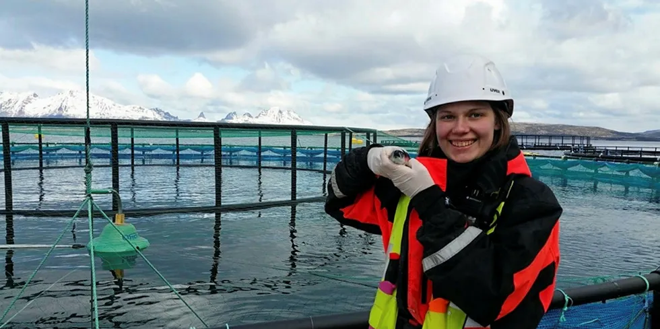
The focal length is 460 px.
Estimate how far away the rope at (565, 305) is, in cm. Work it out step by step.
Opposite edges: (561, 289), (563, 322)
Actual size ≈ 18.1 cm
Size in pixels = √((563 − 561)² + (322 − 289)²) = 33 px
Depth = focal length × actual size ÷ size in pixels = 460 × 18.1 ÷ 33 = 252.3 cm
